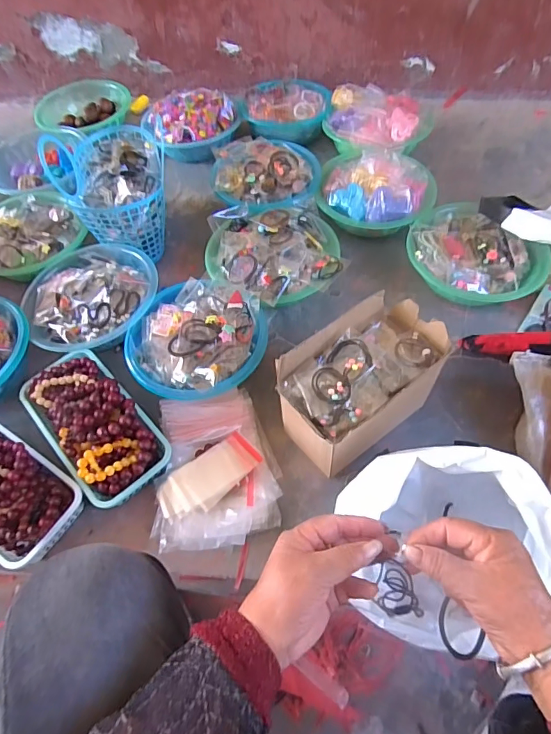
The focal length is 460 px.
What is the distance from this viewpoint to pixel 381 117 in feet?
3.221

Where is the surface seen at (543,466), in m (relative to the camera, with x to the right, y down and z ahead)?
(0.370, 0.138, 0.631)

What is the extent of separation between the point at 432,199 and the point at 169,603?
823mm

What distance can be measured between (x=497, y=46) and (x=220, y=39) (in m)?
0.679

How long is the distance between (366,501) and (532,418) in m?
0.299

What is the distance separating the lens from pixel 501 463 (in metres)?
0.502

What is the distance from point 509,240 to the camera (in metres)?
0.825

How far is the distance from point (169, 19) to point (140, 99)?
20.4 centimetres

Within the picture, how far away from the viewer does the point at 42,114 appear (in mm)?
1169

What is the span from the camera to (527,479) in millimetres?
496

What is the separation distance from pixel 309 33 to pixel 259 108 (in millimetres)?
249

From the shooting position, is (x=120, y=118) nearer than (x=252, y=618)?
No

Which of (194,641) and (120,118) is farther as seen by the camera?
(120,118)

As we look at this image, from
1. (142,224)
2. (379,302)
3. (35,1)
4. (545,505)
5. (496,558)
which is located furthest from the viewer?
(35,1)

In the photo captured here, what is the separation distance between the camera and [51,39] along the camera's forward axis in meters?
1.167

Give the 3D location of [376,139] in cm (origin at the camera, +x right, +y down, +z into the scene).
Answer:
(21.7, -48.9, 98.2)

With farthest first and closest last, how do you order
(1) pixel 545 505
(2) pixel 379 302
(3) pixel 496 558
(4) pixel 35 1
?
(4) pixel 35 1, (2) pixel 379 302, (1) pixel 545 505, (3) pixel 496 558

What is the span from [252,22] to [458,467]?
1.145 meters

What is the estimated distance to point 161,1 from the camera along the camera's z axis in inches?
42.44

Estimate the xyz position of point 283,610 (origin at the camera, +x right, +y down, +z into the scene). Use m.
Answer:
(0.006, 0.175, 0.328)

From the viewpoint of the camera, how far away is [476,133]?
1140 millimetres

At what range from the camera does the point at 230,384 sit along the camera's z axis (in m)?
0.686

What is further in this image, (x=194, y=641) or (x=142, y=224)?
(x=142, y=224)
